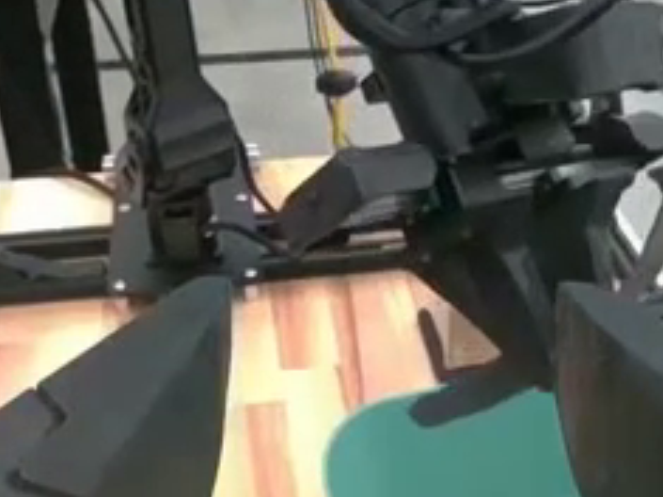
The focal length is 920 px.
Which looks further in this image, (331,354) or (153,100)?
(331,354)

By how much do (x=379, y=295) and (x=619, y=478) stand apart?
679mm

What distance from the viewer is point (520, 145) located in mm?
340

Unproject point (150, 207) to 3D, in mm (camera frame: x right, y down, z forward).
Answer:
(-146, -34, 736)

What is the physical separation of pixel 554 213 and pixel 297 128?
227.5 centimetres

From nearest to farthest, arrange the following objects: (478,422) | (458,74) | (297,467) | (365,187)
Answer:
(365,187) < (458,74) < (478,422) < (297,467)

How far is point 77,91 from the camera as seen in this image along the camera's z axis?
53.42 inches

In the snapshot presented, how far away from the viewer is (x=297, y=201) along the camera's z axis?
324 millimetres

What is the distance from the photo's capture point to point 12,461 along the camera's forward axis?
6.4 cm

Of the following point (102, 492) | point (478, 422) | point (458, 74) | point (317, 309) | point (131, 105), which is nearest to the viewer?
point (102, 492)

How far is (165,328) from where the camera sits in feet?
0.29

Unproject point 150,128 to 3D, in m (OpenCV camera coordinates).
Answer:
(-0.134, -0.090, 0.673)

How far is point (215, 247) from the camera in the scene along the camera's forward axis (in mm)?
770

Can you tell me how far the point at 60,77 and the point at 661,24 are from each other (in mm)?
1144

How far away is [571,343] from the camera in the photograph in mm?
103

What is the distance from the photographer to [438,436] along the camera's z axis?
564 mm

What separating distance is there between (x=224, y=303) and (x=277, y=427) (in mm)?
574

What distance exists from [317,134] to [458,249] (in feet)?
7.38

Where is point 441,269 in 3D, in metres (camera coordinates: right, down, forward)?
(0.042, 0.007, 0.355)

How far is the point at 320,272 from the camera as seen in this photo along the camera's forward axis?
79.0cm

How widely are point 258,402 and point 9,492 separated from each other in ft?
2.06

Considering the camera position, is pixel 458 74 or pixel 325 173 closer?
pixel 325 173

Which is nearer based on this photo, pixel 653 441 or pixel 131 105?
pixel 653 441
